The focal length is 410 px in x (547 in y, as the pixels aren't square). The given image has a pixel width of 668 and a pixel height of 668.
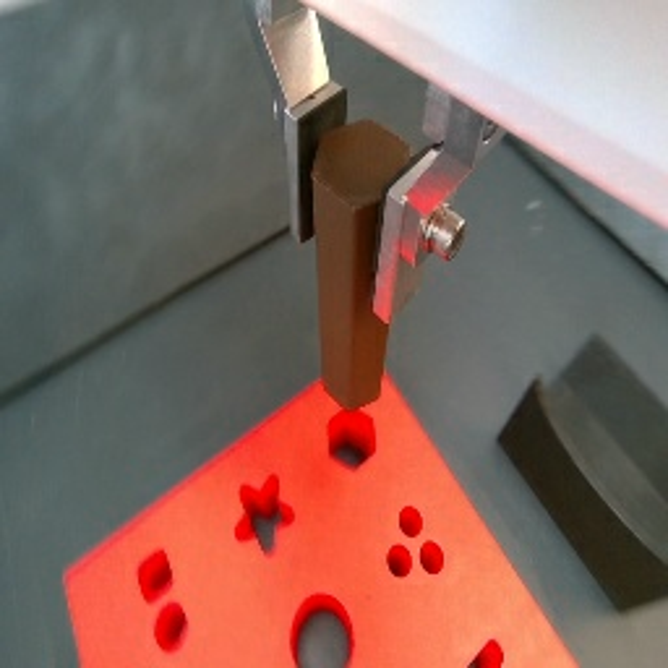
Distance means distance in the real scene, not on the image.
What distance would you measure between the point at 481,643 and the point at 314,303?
24.7 centimetres

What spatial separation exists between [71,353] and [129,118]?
165 millimetres

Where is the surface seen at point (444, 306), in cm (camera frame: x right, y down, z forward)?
(11.4, -2.2, 39.4)

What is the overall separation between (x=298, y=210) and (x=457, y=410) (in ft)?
0.818

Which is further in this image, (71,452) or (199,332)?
(199,332)

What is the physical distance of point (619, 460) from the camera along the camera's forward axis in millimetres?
318

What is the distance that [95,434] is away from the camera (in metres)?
0.335

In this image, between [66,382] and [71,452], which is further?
[66,382]

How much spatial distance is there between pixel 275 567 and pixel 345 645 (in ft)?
0.220

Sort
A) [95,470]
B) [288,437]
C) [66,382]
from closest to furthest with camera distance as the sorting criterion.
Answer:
[288,437] < [95,470] < [66,382]

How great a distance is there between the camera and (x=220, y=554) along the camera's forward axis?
24.9 cm

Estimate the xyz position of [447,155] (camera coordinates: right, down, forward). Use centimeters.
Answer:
(3.1, -3.5, 10.3)

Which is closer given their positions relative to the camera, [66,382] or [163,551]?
[163,551]

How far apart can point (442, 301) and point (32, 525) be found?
0.370 meters

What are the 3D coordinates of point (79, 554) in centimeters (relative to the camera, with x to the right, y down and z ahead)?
(-18.0, 11.9, 29.5)

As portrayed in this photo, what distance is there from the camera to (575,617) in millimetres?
278

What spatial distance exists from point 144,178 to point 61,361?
0.143 meters

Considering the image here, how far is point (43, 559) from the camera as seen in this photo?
29.3 cm

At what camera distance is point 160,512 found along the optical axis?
26.0 cm

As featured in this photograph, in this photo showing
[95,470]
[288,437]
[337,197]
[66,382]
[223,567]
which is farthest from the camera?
[66,382]

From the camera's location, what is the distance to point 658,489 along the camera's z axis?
307 millimetres

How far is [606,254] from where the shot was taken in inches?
16.69

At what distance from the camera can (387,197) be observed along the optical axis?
0.373 feet
